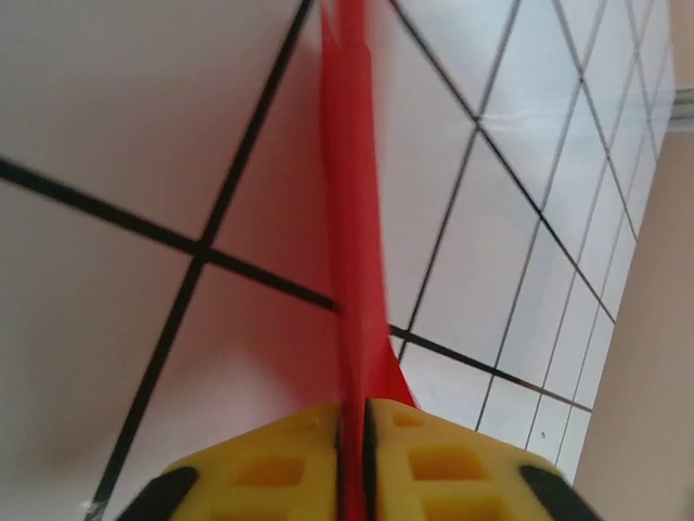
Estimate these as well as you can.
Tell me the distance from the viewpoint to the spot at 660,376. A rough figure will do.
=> 48 cm
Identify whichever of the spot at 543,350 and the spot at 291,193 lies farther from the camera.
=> the spot at 543,350
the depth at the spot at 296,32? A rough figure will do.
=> 12 cm
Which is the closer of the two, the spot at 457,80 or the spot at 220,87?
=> the spot at 220,87
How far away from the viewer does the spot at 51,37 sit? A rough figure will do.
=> 8 cm
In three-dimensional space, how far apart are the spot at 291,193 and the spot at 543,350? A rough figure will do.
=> 26 cm
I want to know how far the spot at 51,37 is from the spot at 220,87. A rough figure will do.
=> 3 cm
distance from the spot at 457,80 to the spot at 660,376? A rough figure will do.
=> 48 cm
